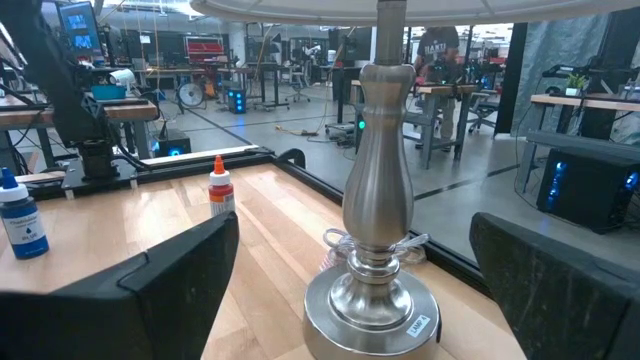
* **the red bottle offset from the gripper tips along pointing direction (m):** 0.326
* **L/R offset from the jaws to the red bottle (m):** left: 0.148
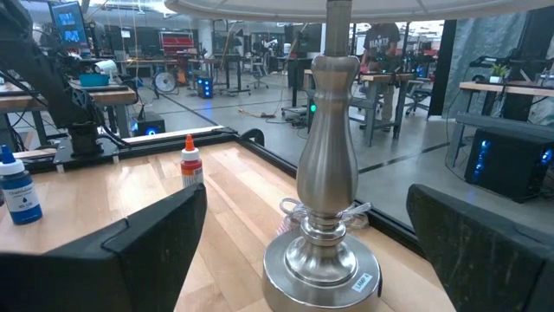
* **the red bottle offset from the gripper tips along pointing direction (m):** 0.326
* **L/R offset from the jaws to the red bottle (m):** left: 0.148
